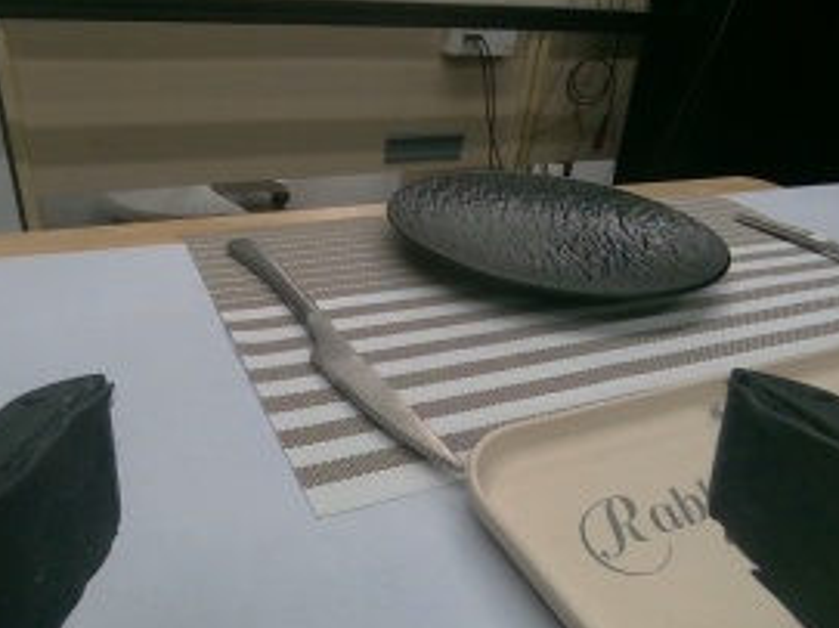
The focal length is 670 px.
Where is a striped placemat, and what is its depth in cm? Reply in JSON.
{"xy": [496, 354], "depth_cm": 32.0}
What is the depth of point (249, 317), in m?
0.338
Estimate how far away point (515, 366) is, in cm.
31.2
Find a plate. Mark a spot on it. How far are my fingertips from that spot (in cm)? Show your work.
Where the fingertips would meet: pixel (401, 404), depth ≈ 11.4 cm
Plate: pixel (568, 236), depth ≈ 43.6 cm
Ahead = object depth - fingertip depth = 43.6 - 11.4 = 32.2 cm
Right of the fingertips ≈ 13.6 cm
Down from the fingertips ≈ -8.8 cm
Distance = √(ahead² + right² + down²) = √(32.2² + 13.6² + (-8.8)²) = 36.0 cm
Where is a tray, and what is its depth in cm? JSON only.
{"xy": [592, 474], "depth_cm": 24.6}
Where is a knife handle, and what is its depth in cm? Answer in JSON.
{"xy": [246, 249], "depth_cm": 39.9}
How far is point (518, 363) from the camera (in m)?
0.314
